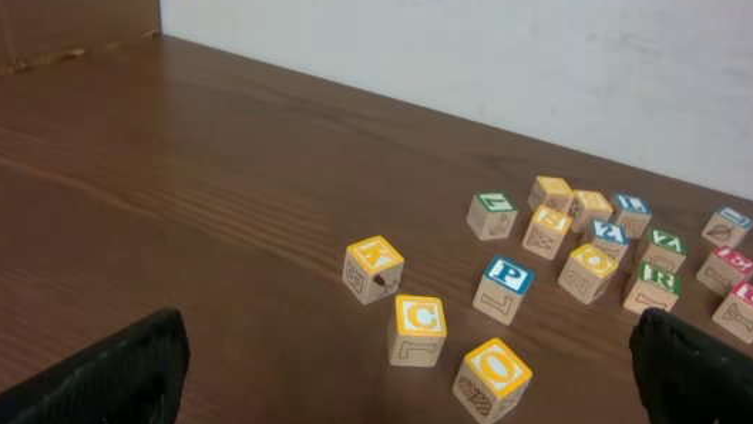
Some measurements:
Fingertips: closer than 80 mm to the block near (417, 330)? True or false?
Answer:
False.
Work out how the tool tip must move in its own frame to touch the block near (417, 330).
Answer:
7 mm right, then 129 mm down, then 130 mm forward.
